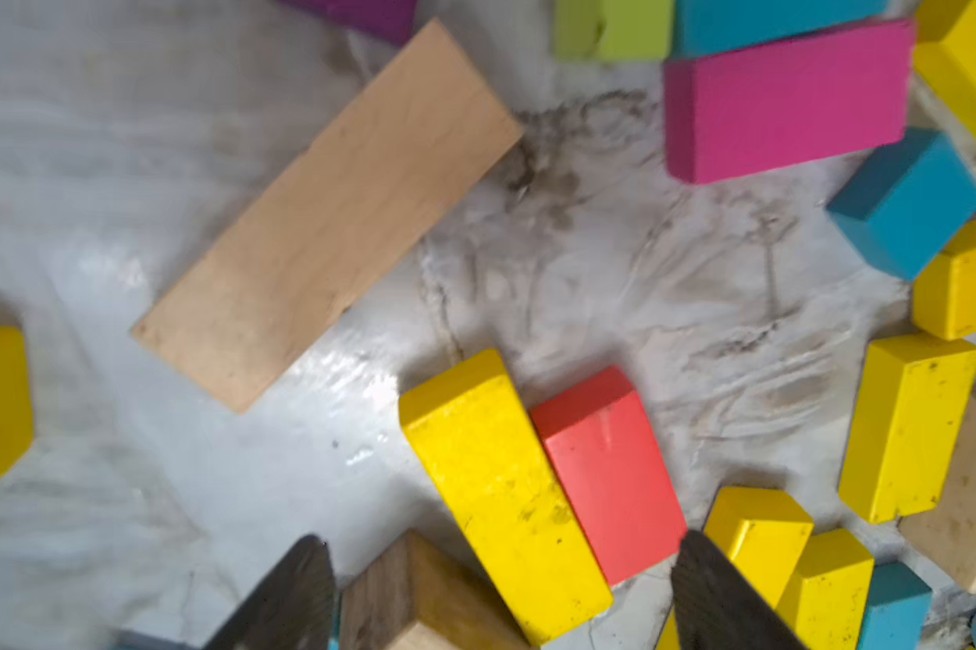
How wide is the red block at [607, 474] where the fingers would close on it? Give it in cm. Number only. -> 3
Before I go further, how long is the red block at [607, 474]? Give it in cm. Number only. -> 6
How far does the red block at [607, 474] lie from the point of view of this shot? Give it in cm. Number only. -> 15
